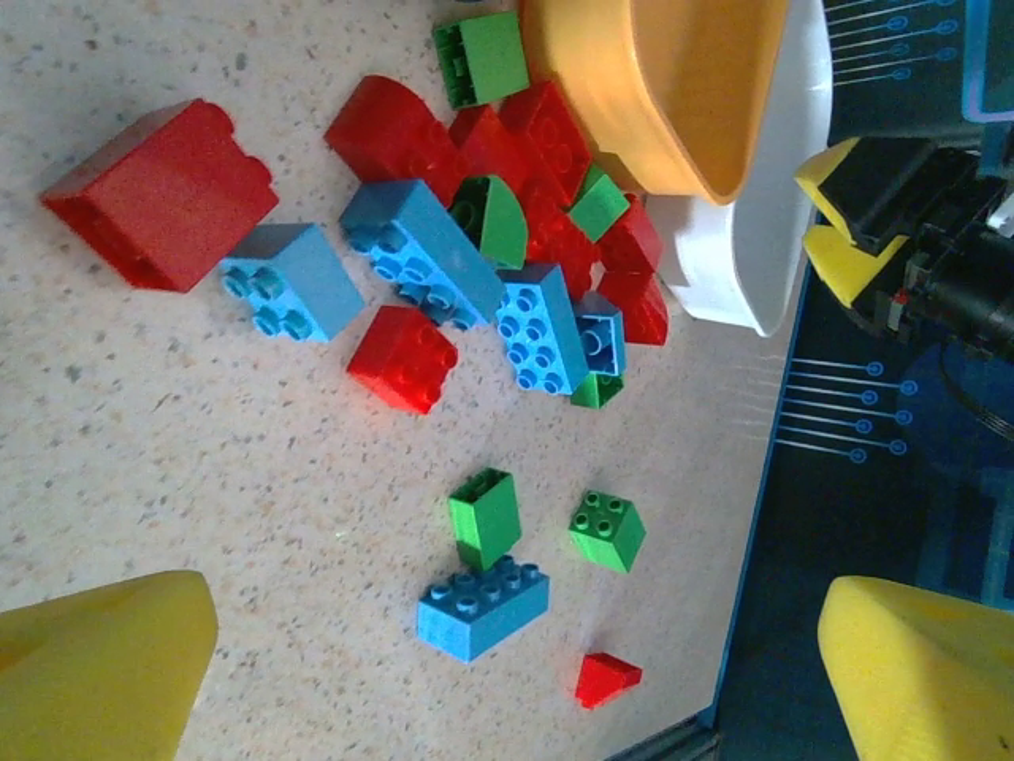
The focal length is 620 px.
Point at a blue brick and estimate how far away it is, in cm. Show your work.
Pixel: (484, 606)
Edges: (424, 641), (538, 566)
Span in the image = sqrt((538 - 424)^2 + (641 - 566)^2) = 136 px
Actual span: about 6.6 cm
Distance = focal length * actual span / span in the image = 620 * 6.6 / 136 = 30.1 cm
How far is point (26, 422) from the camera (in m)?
0.158
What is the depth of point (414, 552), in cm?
27.9
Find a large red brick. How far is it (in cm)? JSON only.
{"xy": [163, 194], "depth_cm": 14.7}
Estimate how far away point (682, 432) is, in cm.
51.6
